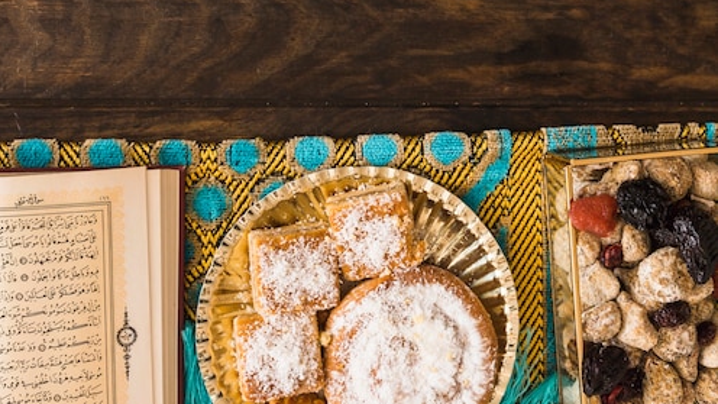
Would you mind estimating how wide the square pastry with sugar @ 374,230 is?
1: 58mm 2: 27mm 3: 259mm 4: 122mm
1
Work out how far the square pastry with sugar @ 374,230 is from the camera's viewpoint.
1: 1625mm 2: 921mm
2
